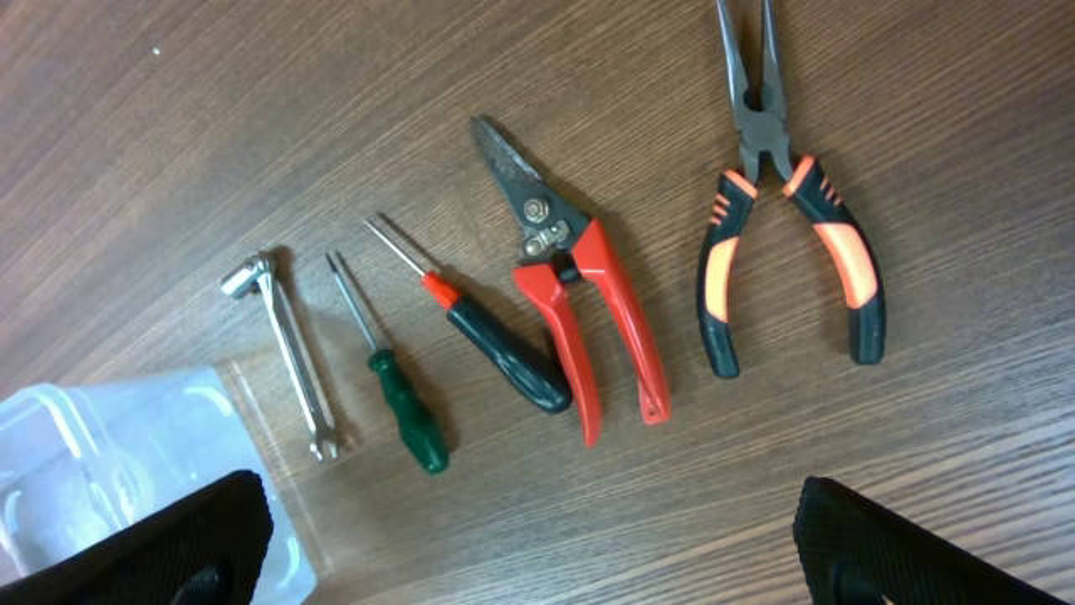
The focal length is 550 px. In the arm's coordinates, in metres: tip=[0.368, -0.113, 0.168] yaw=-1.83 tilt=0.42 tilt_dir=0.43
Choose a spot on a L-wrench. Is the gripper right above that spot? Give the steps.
L-wrench: pixel (252, 278)
Spot straight below the gripper: (631, 340)
Offset right in the image ~ -0.223 m
Offset up in the image ~ 0.024 m
Image right, in the arm's axes = (cos(yaw), sin(yaw)) = (cos(-1.83), sin(-1.83)) = (-0.256, -0.967)
Image up, in the arm's axes = (-sin(yaw), cos(yaw)) = (0.967, -0.256)
Move = offset right * image right + offset up * image up = -0.223 * (-0.256, -0.967) + 0.024 * (0.967, -0.256) = (0.080, 0.209) m
Target = tip + move = (0.368, -0.113) + (0.080, 0.209) = (0.448, 0.096) m
Distance to move = sqrt(0.080**2 + 0.209**2) = 0.224 m
Lined up (within 0.02 m)? 0.224 >= 0.02, so no
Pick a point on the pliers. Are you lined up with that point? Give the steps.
Pliers: pixel (568, 254)
Spot straight below the gripper: (631, 340)
Offset right in the image ~ -0.031 m
Offset up in the image ~ 0.039 m
Image right, in the arm's axes = (cos(yaw), sin(yaw)) = (cos(-1.83), sin(-1.83)) = (-0.256, -0.967)
Image up, in the arm's axes = (-sin(yaw), cos(yaw)) = (0.967, -0.256)
Move = offset right * image right + offset up * image up = -0.031 * (-0.256, -0.967) + 0.039 * (0.967, -0.256) = (0.046, 0.020) m
Target = tip + move = (0.368, -0.113) + (0.046, 0.020) = (0.414, -0.093) m
Distance to move = sqrt(0.046**2 + 0.020**2) = 0.050 m
Lined up (within 0.02 m)? 0.050 >= 0.02, so no
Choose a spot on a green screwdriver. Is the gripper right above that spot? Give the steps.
Green screwdriver: pixel (420, 431)
Spot straight below the gripper: (631, 340)
Offset right in the image ~ -0.110 m
Offset up in the image ~ -0.056 m
Image right, in the arm's axes = (cos(yaw), sin(yaw)) = (cos(-1.83), sin(-1.83)) = (-0.256, -0.967)
Image up, in the arm's axes = (-sin(yaw), cos(yaw)) = (0.967, -0.256)
Move = offset right * image right + offset up * image up = -0.110 * (-0.256, -0.967) + (-0.056) * (0.967, -0.256) = (-0.026, 0.121) m
Target = tip + move = (0.368, -0.113) + (-0.026, 0.121) = (0.342, 0.008) m
Distance to move = sqrt((-0.026)**2 + 0.121**2) = 0.124 m
Lined up (within 0.02 m)? 0.124 >= 0.02, so no
